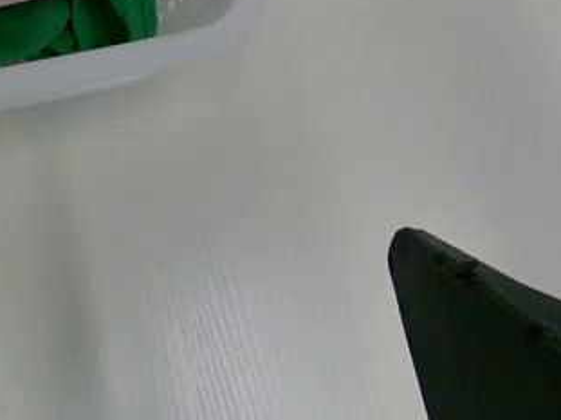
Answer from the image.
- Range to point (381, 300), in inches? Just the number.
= 16.2
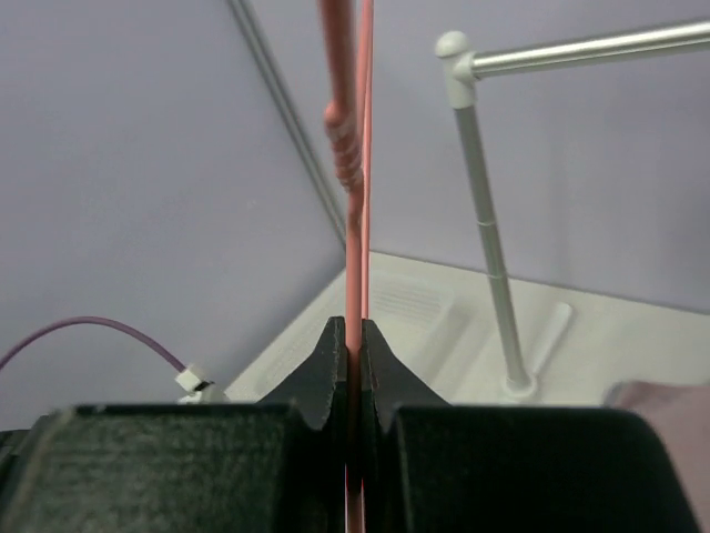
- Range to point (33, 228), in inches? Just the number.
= 26.8
